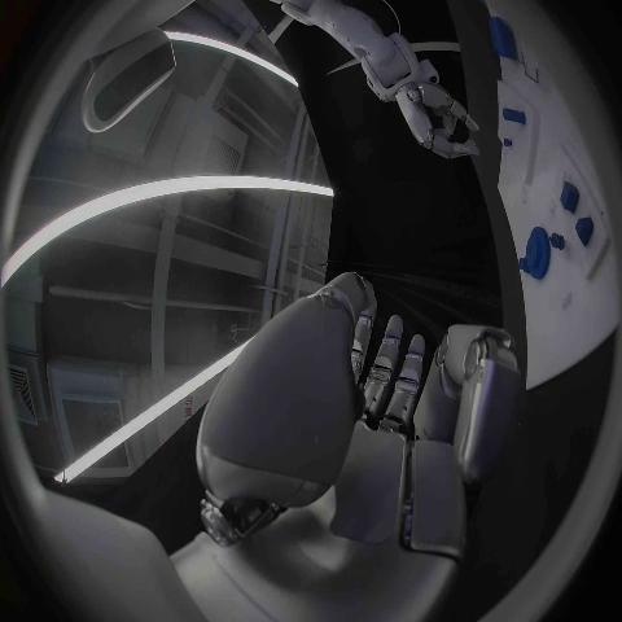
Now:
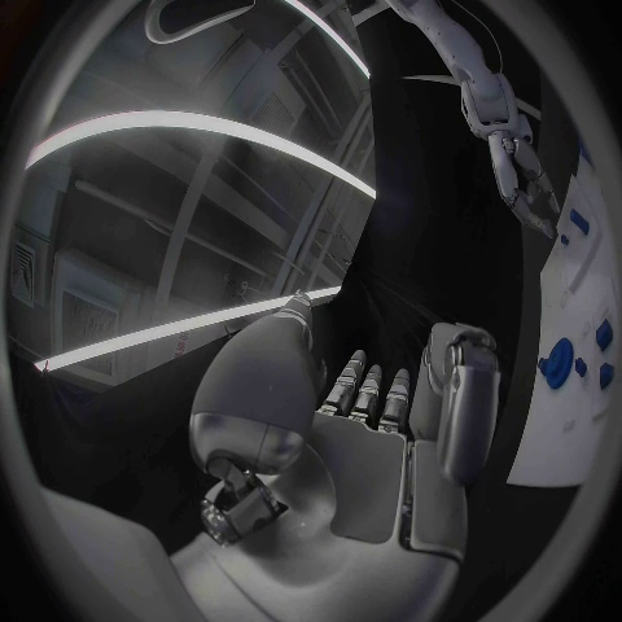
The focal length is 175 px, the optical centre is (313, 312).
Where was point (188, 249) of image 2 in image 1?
[171, 315]
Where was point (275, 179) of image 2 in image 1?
[236, 216]
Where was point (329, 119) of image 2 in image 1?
[273, 140]
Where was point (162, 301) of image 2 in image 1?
[159, 374]
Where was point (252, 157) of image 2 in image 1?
[210, 204]
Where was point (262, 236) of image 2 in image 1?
[238, 275]
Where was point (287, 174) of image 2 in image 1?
[246, 207]
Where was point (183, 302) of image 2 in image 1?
[179, 368]
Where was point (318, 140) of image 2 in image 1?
[267, 164]
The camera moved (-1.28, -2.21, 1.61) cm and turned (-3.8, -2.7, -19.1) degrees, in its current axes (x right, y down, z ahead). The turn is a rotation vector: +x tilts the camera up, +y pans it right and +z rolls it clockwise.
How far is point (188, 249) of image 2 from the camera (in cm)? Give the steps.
Same point in image 1: (171, 315)
Lens distortion: too large to triangulate
Estimated depth: about 170.1 cm
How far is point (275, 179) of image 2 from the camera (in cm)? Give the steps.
Same point in image 1: (236, 216)
Lens distortion: too large to triangulate
Estimated depth: about 212.2 cm
